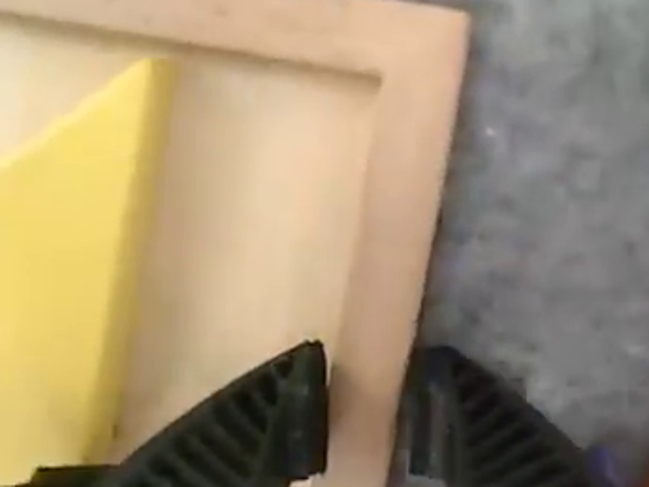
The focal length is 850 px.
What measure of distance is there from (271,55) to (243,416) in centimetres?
4.7

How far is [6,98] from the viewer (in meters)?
0.127

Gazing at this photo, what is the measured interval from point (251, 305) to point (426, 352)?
1.04 inches

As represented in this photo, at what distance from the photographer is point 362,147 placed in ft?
0.381

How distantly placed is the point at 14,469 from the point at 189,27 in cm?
6.8

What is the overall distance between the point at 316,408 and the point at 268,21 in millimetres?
52

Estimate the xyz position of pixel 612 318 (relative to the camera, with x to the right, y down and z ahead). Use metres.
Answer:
(0.040, 0.010, 0.114)

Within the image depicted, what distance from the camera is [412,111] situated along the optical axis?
110 millimetres

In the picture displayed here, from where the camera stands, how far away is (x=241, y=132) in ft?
0.395

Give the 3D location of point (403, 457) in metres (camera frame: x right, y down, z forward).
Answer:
(0.012, 0.031, 0.124)

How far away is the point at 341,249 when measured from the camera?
0.119 metres

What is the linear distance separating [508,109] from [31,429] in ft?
0.268

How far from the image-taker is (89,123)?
0.117 metres

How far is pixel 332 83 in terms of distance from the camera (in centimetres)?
11.7

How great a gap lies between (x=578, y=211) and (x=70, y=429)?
7.8cm

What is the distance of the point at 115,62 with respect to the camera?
4.83 inches

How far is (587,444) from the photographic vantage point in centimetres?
11.8

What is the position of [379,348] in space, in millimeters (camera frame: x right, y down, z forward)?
(8, 15, 117)
